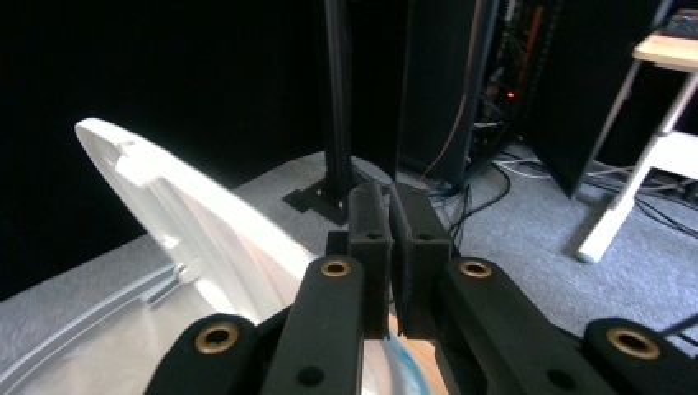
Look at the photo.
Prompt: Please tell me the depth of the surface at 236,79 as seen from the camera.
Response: roughly 4.0 ft

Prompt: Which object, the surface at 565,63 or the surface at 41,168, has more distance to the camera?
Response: the surface at 565,63

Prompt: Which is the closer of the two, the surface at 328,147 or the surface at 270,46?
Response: the surface at 270,46

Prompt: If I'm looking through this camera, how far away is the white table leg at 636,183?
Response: roughly 4.6 ft

